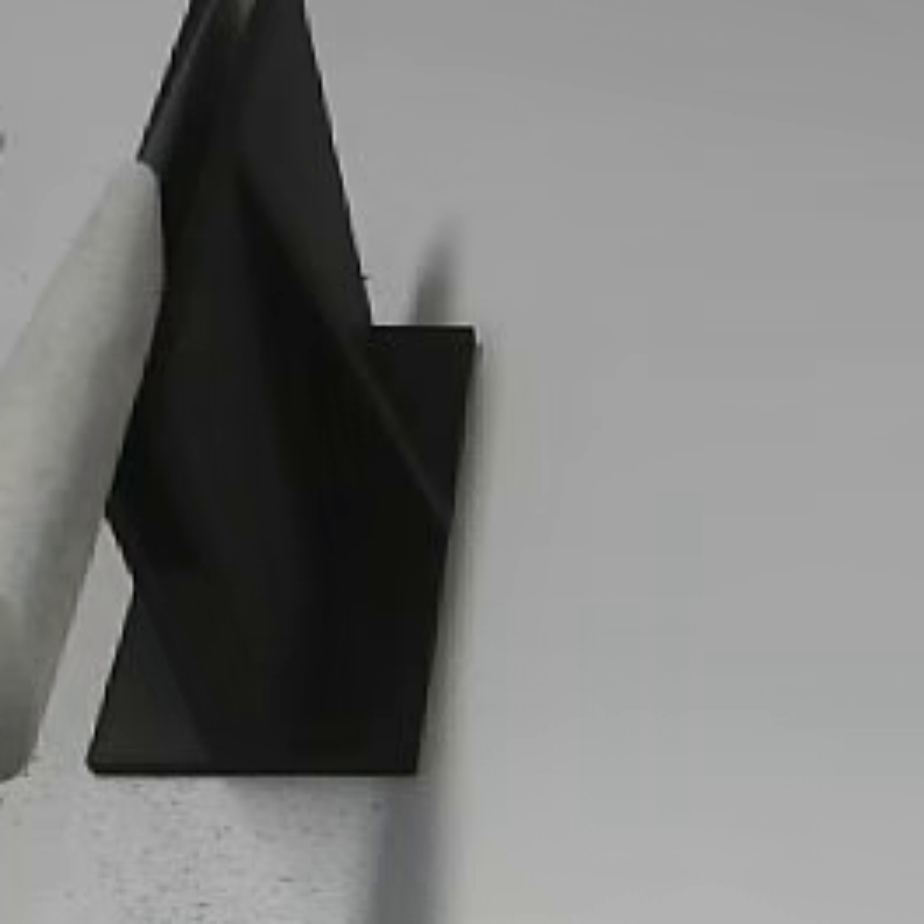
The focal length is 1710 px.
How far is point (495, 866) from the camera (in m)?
0.399
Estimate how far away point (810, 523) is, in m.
0.461
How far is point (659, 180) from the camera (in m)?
0.548
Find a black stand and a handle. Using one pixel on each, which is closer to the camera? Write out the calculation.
Black stand: pixel (288, 481), depth ~ 40.3 cm
Handle: pixel (8, 561), depth ~ 26.0 cm
Comparison: 26.0 < 40.3
Closer to the camera: handle
